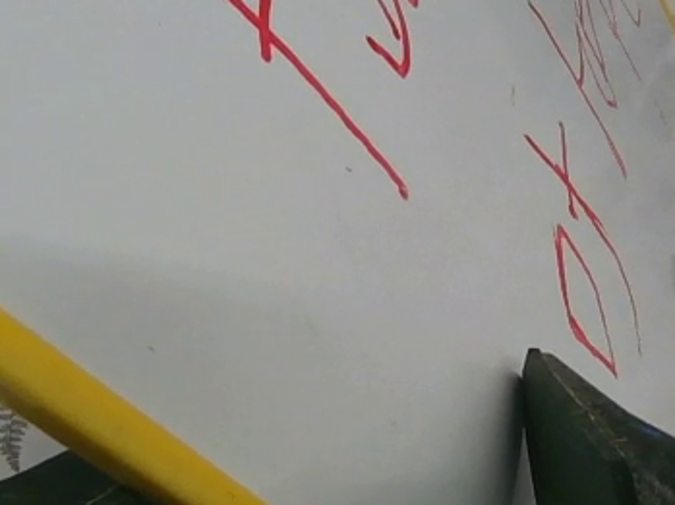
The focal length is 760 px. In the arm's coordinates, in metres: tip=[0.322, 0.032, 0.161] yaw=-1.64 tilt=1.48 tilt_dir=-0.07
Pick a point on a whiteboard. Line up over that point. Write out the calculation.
Whiteboard: at (300, 109)
Spot straight below the gripper: (391, 367)
Offset right in the image ≈ -0.017 m
Offset up in the image ≈ 0.017 m
Image right, in the arm's axes = (cos(yaw), sin(yaw)) = (cos(-1.64), sin(-1.64)) = (-0.069, -0.998)
Image up, in the arm's axes = (-sin(yaw), cos(yaw)) = (0.998, -0.069)
Move = offset right × image right + offset up × image up = -0.017 × (-0.069, -0.998) + 0.017 × (0.998, -0.069) = (0.018, 0.016) m
Target = tip + move = (0.322, 0.032) + (0.018, 0.016) = (0.340, 0.048) m
Length of the move = √(0.018² + 0.016²) = 0.024 m
Lined up before moving (within 0.02 m)? 0.024 ≥ 0.02, so no
